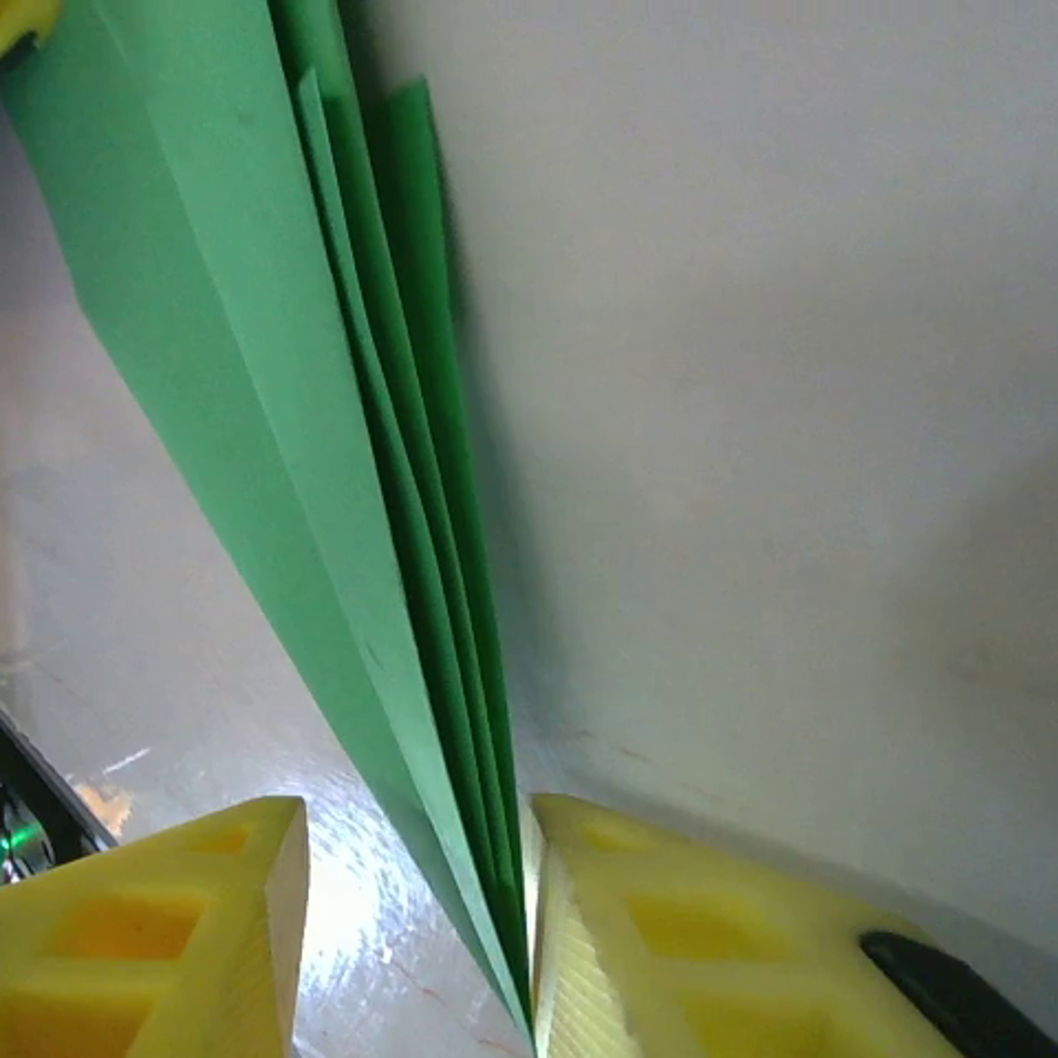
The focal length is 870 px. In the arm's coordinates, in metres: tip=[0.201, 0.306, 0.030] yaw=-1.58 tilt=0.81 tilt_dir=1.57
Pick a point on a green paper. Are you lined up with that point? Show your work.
Green paper: at (155, 120)
Going straight down, the gripper lands at: (437, 823)
Offset right in the picture ~ -0.063 m
Offset up in the picture ~ 0.068 m
Picture right, in the arm's axes = (cos(yaw), sin(yaw)) = (cos(-1.58), sin(-1.58)) = (-0.009, -1.000)
Picture up, in the arm's axes = (-sin(yaw), cos(yaw)) = (1.000, -0.009)
Move = offset right * picture right + offset up * picture up = -0.063 * (-0.009, -1.000) + 0.068 * (1.000, -0.009) = (0.069, 0.062) m
Target = tip + move = (0.201, 0.306) + (0.069, 0.062) = (0.270, 0.368) m
Distance to move = sqrt(0.069**2 + 0.062**2) = 0.093 m
Lined up (within 0.02 m)? 0.093 >= 0.02, so no
